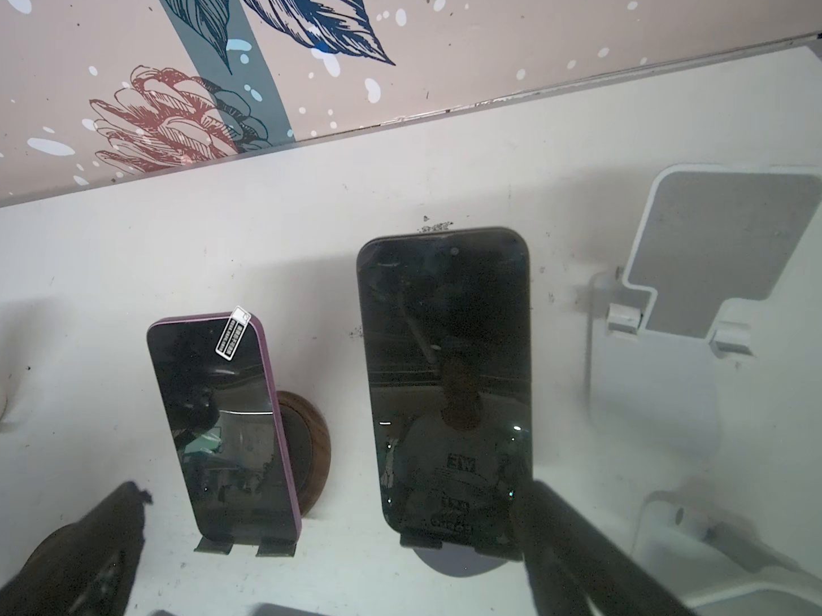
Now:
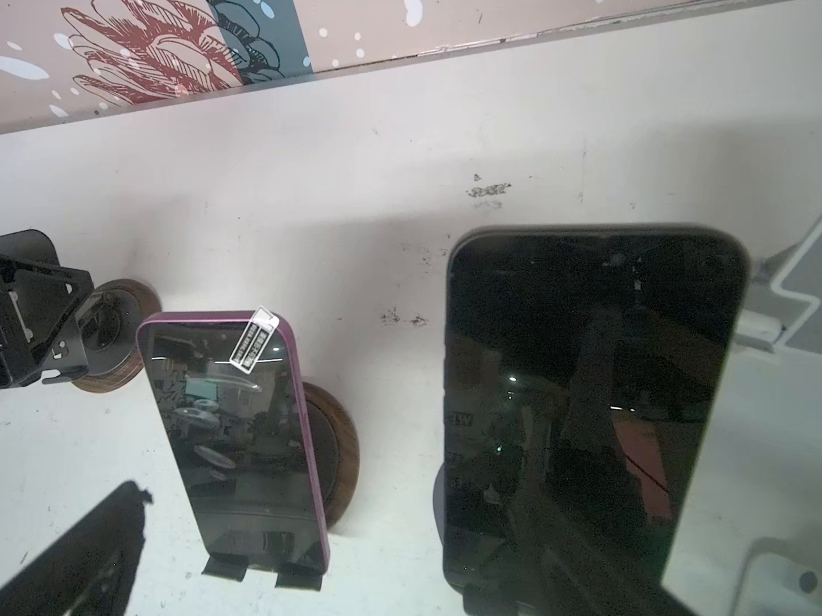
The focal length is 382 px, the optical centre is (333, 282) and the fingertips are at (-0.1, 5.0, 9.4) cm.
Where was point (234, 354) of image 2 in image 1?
[219, 345]
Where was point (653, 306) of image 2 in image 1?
[481, 284]
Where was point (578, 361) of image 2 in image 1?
[446, 329]
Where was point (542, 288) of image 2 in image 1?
[416, 276]
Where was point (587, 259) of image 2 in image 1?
[439, 252]
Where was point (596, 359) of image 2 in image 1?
[457, 326]
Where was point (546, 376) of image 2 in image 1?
[432, 346]
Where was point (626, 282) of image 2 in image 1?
[463, 267]
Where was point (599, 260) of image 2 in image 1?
[445, 252]
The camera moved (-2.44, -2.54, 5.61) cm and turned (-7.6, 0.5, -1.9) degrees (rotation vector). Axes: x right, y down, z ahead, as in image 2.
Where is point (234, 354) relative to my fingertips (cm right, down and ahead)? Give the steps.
Match in image 1: (219, 345)
Lens distortion: small
Without the rotation = (219, 345) rotated by (7.6, -0.5, 1.9) degrees = (216, 290)
Disparity in y = 290 - 354 = -64 px
Pixels from centre = 290 - 282 = 8 px
Depth = (focal length * move down - pixels from centre * move ahead) / disparity = (382 * (-2.54) - 8 * 5.61) / (-64) = (-970.28 - 44.88) / (-64) = -1015.16 / (-64) = 15.9 cm
Right of the camera ≈ -4.1 cm
Down from the camera ≈ 2.8 cm
Offset = (right, down, depth) - fingertips = (-4.1, 2.8, 15.9) - (-0.1, 5.0, 9.4) = (-4.0, -2.2, 6.5) cm
Between the fingers? no
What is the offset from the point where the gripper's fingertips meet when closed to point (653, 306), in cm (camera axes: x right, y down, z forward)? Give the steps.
Match in image 1: (481, 284)
Lens distortion: small
Without the rotation = (481, 284) rotated by (7.6, -0.5, 1.9) degrees = (479, 238)
Disparity in x = 479 - 653 = -174 px
Pixels from centre = 479 - 333 = 146 px
Depth = (focal length * move right - pixels from centre * move ahead) / disparity = (382 * (-2.44) - 146 * 5.61) / (-174) = (-932.08 - 819.06) / (-174) = -1751.14 / (-174) = 10.1 cm
Right of the camera = (x - centre x) * depth / focal length = (653 - 333) * 10.1 / 382 = 8.5 cm
Down from the camera = (y - centre y) * depth / focal length = (306 - 282) * 10.1 / 382 = 0.6 cm
Offset = (right, down, depth) - fingertips = (8.5, 0.6, 10.1) - (-0.1, 5.0, 9.4) = (8.6, -4.4, 0.7) cm
Between the fingers? no
